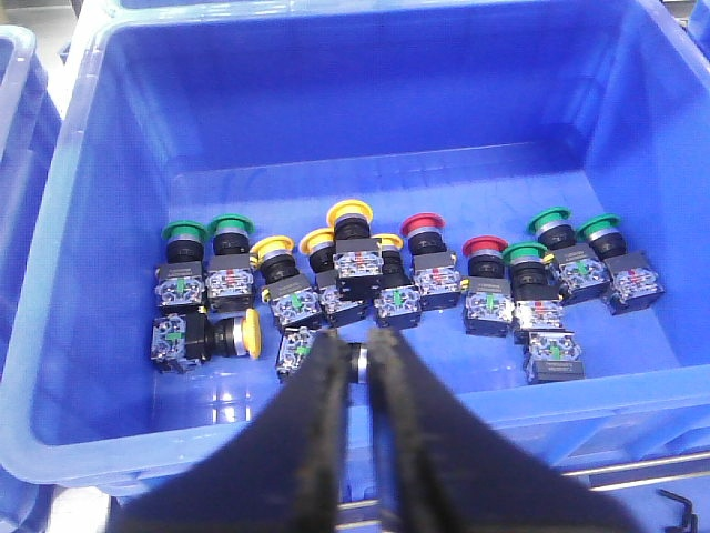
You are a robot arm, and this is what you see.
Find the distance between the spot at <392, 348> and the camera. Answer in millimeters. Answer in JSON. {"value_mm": 95}
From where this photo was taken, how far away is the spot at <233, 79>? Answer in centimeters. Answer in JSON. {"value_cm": 44.1}
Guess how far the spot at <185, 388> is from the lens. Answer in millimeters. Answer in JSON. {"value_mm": 398}
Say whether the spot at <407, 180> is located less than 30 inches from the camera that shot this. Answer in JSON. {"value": true}
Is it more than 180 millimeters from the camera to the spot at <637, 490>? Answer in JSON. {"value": true}
